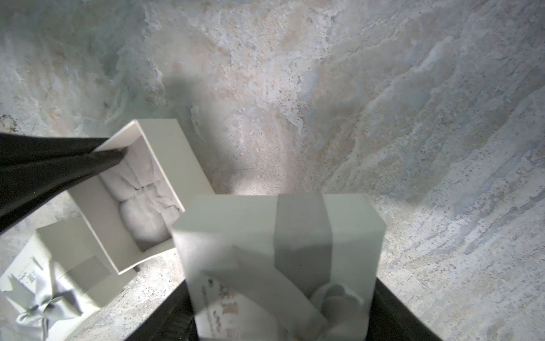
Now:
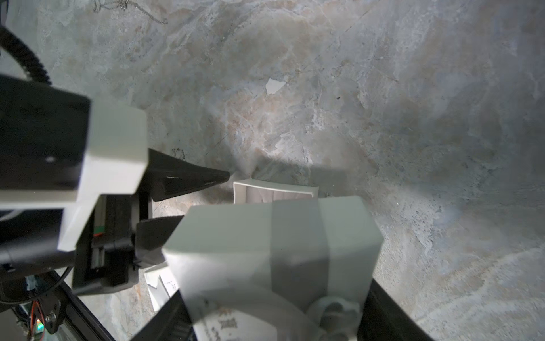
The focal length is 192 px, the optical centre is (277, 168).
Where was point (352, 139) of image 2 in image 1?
[195, 30]
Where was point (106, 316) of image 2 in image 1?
out of view
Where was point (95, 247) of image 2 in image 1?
out of view
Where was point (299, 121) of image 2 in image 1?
[132, 27]
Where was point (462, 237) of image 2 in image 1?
[326, 101]
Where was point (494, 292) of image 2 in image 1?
[366, 147]
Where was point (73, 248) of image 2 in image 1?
out of view
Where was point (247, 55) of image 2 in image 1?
out of view
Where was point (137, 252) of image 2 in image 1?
moved
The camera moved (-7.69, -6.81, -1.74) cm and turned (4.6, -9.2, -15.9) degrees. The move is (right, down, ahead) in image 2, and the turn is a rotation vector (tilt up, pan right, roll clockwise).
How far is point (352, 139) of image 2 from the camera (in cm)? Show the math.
Match in image 1: (195, 30)
Lens distortion: small, but non-square pixels can throw off triangulation
Estimated depth ≈ 16.9 cm
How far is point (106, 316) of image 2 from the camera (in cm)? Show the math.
Match in image 1: out of view, so can't triangulate
Estimated depth ≈ 27.6 cm
